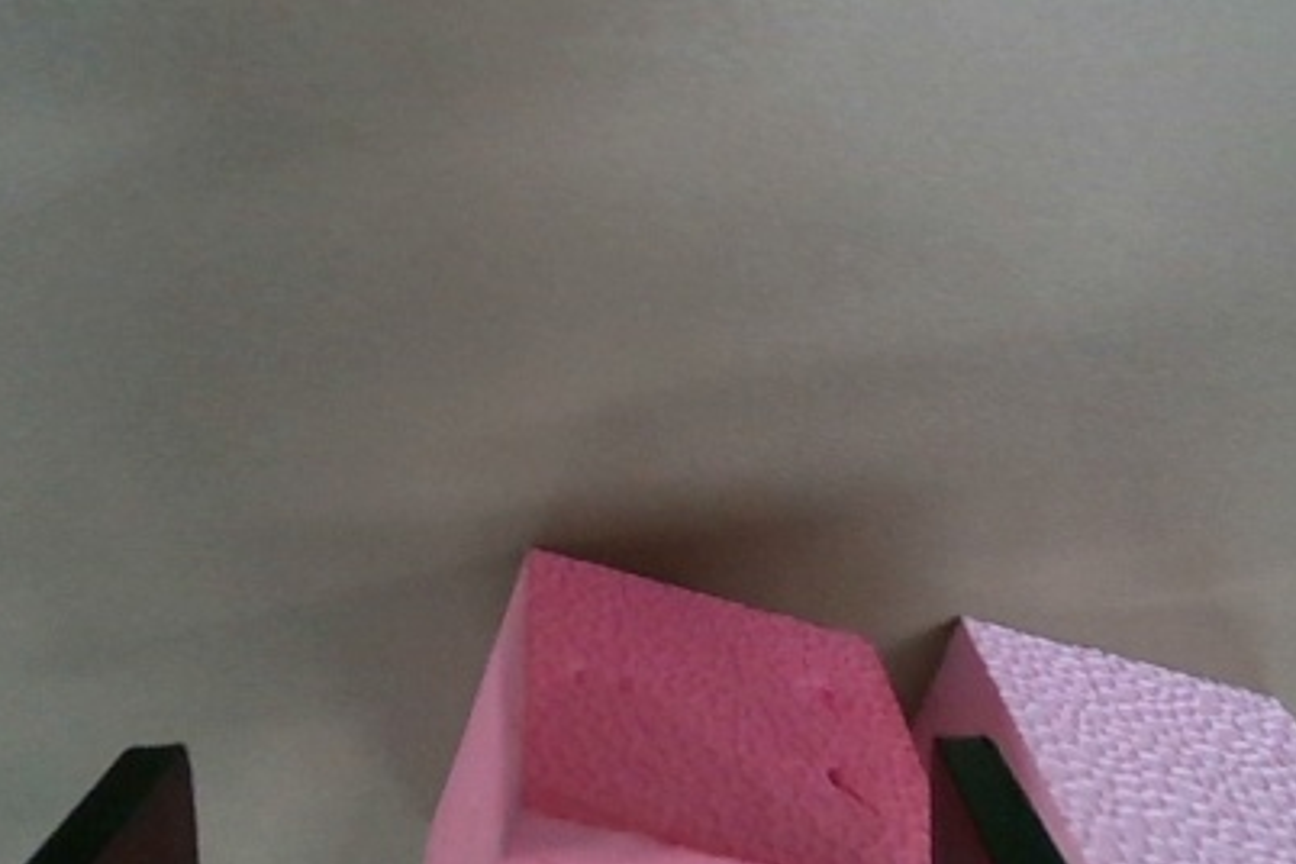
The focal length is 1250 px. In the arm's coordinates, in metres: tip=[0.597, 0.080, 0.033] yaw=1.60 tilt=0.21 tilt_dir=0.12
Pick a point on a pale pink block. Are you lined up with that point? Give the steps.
Pale pink block: pixel (1178, 785)
Where the gripper would land: (564, 762)
Offset right in the picture ≈ 0.087 m
Offset up in the picture ≈ -0.013 m
Picture right, in the arm's axes = (cos(yaw), sin(yaw)) = (cos(1.60), sin(1.60)) = (-0.029, 1.000)
Picture up, in the arm's axes = (-sin(yaw), cos(yaw)) = (-1.000, -0.029)
Move = offset right * picture right + offset up * picture up = 0.087 * (-0.029, 1.000) + (-0.013) * (-1.000, -0.029) = (0.010, 0.087) m
Target = tip + move = (0.597, 0.080) + (0.010, 0.087) = (0.607, 0.167) m
Length of the move = sqrt(0.010^2 + 0.087^2) = 0.088 m
Lined up (within 0.02 m)? 0.088 >= 0.02, so no
